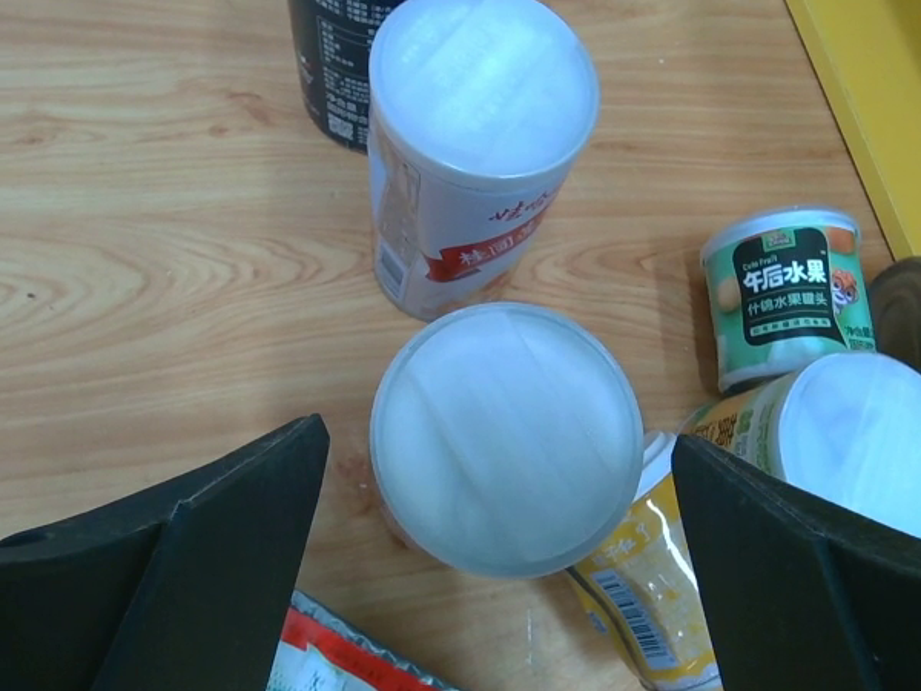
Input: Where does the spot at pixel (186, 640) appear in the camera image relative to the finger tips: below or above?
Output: below
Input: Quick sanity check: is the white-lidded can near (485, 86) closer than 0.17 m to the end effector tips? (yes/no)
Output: yes
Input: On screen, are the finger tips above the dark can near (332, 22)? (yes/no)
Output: no
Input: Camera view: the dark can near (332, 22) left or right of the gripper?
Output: left
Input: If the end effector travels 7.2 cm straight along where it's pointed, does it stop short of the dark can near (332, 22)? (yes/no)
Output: yes
